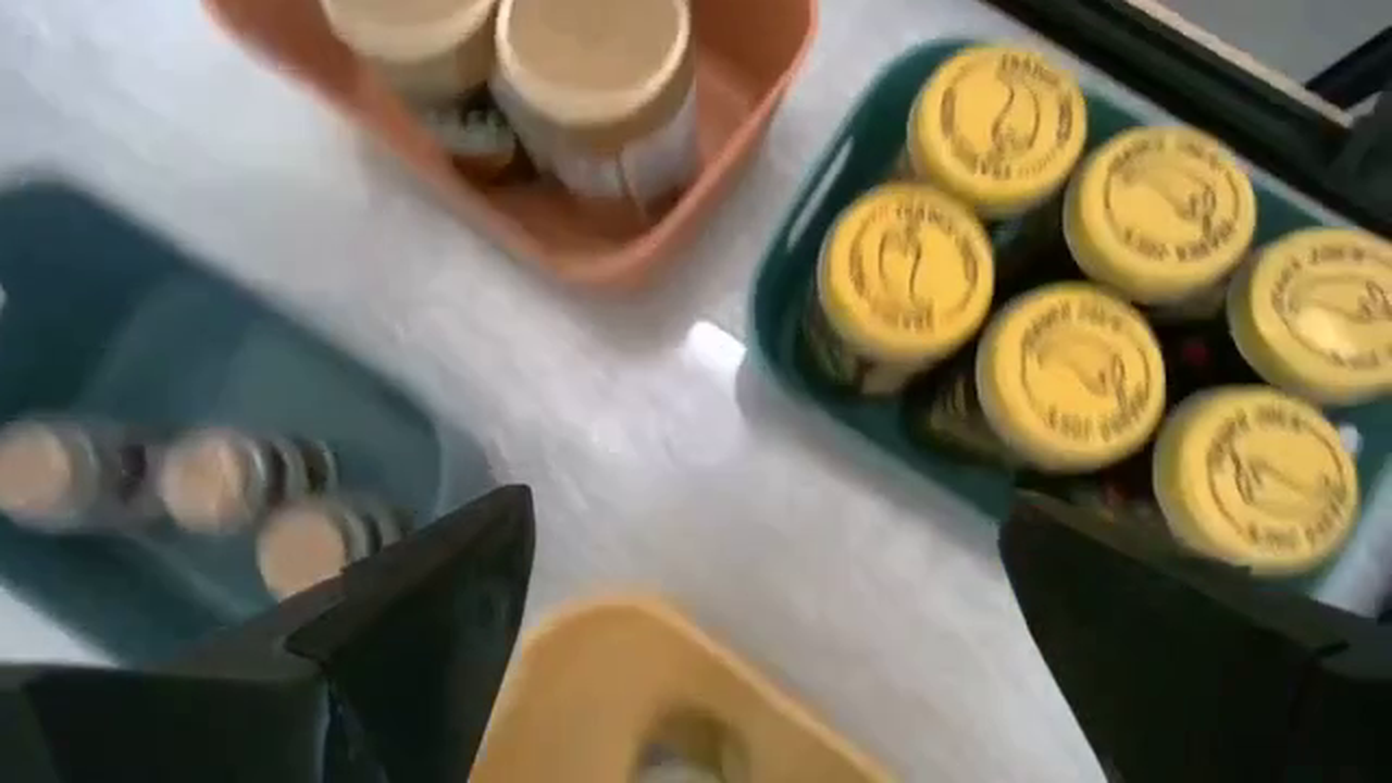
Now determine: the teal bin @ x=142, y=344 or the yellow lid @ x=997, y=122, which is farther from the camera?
The teal bin is more distant.
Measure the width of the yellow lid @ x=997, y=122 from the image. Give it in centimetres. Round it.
5 cm or so.
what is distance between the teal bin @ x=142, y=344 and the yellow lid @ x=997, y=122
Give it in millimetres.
The distance is about 354 mm.
